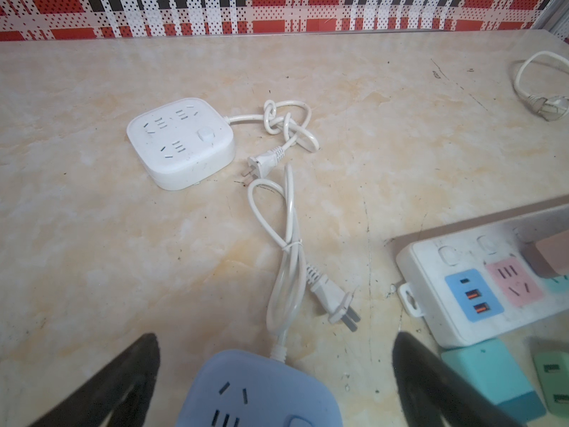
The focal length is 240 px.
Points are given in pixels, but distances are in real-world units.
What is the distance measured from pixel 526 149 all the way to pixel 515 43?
0.348m

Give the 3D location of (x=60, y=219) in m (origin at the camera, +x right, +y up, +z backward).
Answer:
(-0.218, -0.005, -0.223)

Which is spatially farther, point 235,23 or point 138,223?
point 235,23

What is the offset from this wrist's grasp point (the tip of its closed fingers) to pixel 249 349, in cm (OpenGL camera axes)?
(-2.3, -5.0, -9.2)

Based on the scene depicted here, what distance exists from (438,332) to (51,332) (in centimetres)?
30.3

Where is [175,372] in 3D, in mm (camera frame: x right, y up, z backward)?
(-81, -110, -174)

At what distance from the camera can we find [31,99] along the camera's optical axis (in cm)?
30.2

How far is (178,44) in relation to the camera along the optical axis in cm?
40.5

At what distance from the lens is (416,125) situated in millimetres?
349

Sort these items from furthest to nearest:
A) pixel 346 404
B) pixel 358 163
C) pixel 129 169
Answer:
pixel 358 163 > pixel 129 169 > pixel 346 404

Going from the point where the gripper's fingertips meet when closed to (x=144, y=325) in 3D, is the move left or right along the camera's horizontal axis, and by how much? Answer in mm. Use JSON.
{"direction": "left", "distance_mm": 107}

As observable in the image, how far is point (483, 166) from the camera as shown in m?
0.319

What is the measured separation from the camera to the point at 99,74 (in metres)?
0.343

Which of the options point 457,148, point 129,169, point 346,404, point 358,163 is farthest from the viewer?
point 457,148

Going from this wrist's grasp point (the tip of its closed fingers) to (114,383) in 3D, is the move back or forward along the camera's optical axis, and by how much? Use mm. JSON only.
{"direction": "back", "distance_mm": 26}

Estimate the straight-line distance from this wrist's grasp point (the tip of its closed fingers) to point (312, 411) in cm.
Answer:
8.6

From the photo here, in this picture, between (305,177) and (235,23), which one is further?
(235,23)

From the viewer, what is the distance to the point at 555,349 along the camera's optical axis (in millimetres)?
213

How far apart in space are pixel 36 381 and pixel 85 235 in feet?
0.354

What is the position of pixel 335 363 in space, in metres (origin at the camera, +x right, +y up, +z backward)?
(0.039, -0.109, -0.190)

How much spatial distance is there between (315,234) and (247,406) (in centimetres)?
14.4

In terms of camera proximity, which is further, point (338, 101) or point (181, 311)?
point (338, 101)

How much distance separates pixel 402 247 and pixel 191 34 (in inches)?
20.76

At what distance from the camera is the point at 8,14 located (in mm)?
372

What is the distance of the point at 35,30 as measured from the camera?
1.302ft

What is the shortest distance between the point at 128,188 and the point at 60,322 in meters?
0.125

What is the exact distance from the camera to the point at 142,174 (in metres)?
0.259
